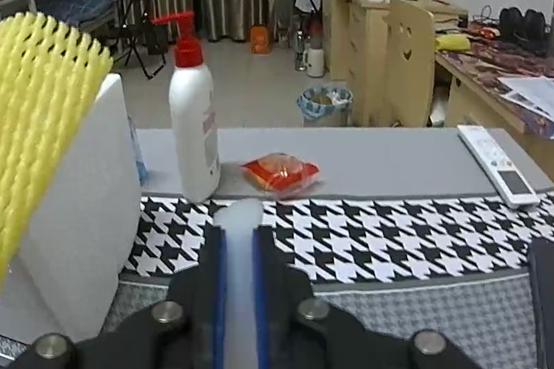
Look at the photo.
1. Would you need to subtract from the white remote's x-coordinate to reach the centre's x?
Yes
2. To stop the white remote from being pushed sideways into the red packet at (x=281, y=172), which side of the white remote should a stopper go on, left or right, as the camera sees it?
Left
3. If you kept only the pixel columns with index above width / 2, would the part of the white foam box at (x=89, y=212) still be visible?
No
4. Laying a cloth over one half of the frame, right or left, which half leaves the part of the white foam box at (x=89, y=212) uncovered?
Right
